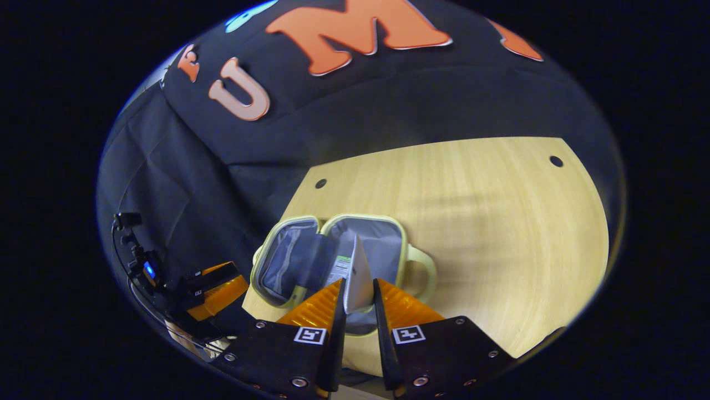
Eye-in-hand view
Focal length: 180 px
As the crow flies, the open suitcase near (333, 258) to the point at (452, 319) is 377 mm.
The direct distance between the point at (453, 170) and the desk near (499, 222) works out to 210 mm.
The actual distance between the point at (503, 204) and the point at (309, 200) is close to 633 mm.
